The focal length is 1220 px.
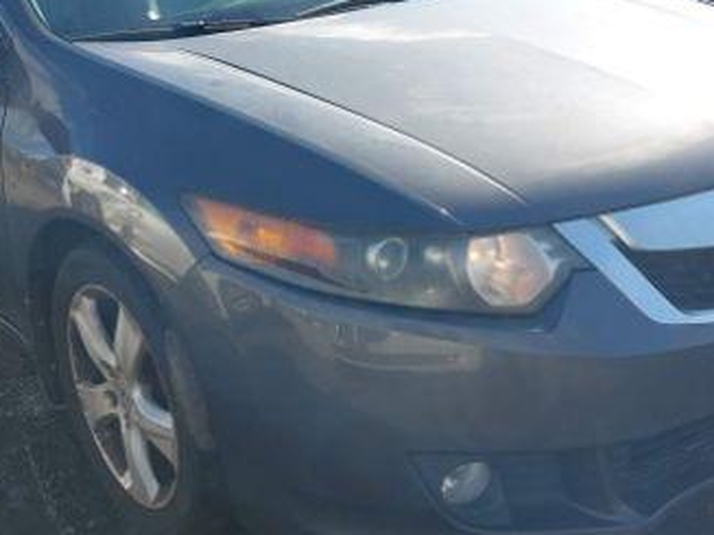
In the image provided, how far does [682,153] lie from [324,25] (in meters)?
1.13

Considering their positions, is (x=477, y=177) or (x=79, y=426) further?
(x=79, y=426)

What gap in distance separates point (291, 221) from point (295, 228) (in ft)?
0.05

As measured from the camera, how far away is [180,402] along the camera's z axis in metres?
2.60

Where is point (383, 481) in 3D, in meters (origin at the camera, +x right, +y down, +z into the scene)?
(0.05, 0.41, 2.35)

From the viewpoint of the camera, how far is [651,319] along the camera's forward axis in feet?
7.54

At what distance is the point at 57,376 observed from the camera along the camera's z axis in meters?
3.20

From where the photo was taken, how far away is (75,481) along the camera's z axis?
10.8 feet

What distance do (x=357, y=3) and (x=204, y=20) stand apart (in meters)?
0.46

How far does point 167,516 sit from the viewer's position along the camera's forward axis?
280 cm

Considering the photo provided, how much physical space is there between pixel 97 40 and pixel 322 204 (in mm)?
1062

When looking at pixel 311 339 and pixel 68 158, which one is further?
pixel 68 158

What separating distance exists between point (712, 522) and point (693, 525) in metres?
0.05

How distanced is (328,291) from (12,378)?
190 centimetres

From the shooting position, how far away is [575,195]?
7.71 feet

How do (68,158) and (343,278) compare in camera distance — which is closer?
(343,278)

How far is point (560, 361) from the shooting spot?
7.40ft

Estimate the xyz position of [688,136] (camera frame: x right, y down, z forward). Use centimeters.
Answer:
(69, -27, 254)

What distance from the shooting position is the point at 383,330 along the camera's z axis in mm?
2280

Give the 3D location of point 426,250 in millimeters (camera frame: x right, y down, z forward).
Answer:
(131, -34, 2307)

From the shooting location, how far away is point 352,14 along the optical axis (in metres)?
3.35
